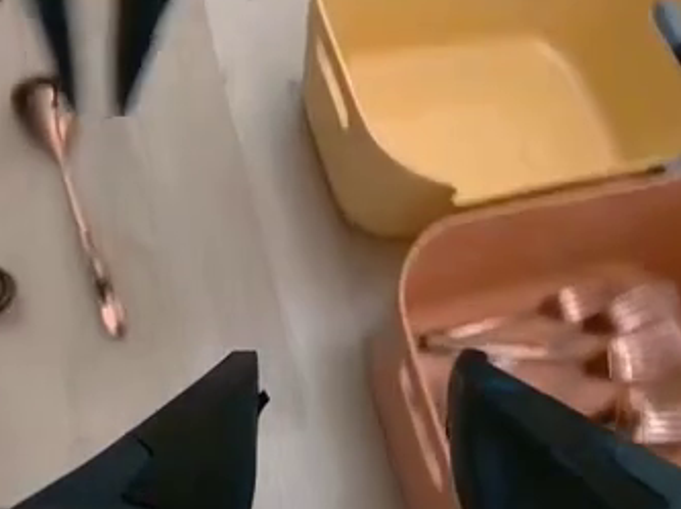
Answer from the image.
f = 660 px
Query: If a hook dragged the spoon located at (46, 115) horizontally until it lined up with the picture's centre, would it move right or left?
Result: Right.
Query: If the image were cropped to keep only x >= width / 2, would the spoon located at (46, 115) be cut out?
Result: Yes.
